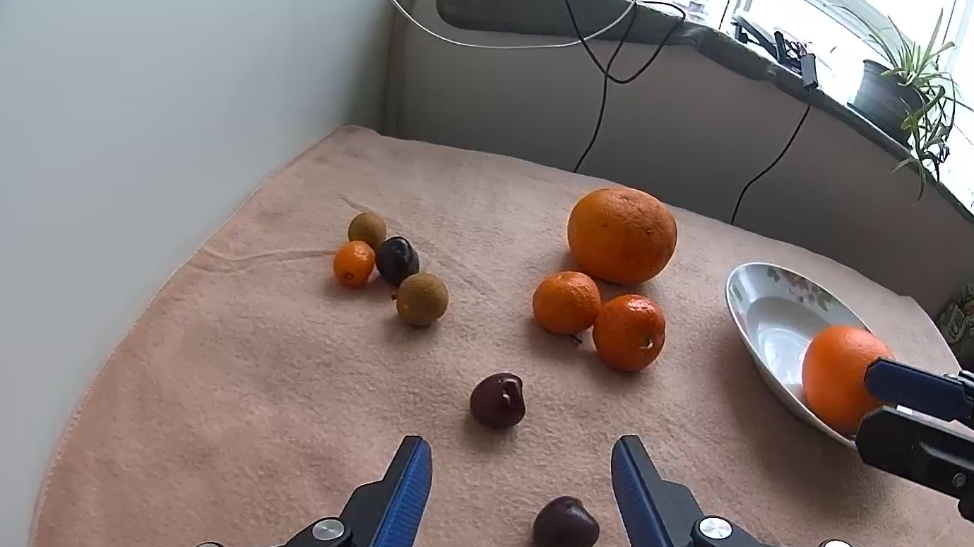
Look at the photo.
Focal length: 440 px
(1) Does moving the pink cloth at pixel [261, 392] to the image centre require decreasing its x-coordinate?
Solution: no
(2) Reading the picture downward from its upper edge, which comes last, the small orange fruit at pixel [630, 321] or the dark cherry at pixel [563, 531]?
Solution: the dark cherry
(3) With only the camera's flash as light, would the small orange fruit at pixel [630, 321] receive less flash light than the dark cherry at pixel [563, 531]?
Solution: yes
